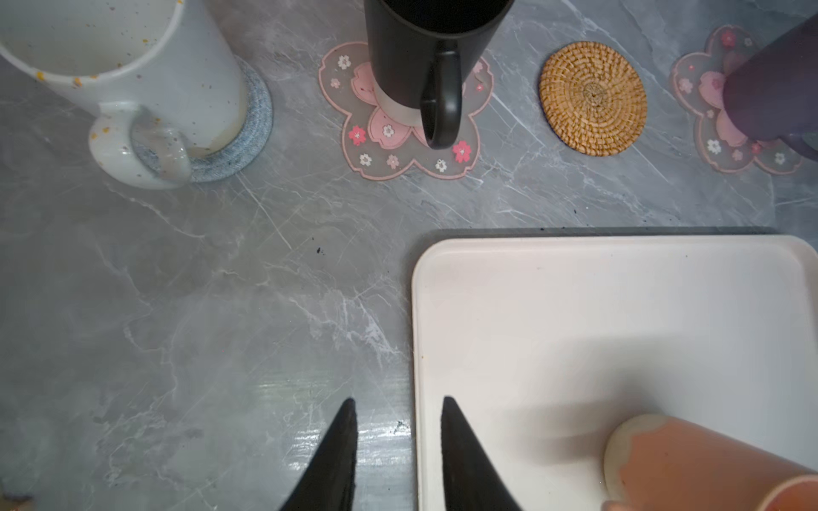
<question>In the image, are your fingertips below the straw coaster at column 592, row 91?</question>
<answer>Yes.</answer>
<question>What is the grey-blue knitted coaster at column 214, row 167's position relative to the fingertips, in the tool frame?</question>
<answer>0.14 m left, 0.04 m up and 0.17 m forward from the fingertips.</answer>
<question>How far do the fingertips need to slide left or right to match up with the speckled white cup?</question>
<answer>Estimate: 0.19 m left.</answer>
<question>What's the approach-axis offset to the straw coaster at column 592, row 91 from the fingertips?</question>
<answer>0.24 m forward.</answer>
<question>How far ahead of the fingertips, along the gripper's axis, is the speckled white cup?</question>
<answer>Close to 0.15 m.</answer>
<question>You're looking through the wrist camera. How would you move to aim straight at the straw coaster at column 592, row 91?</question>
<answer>Approximately 0.19 m right and 0.09 m up.</answer>
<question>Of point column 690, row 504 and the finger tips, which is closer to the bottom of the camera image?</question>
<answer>Point column 690, row 504 is closer to the bottom edge than the finger tips.</answer>
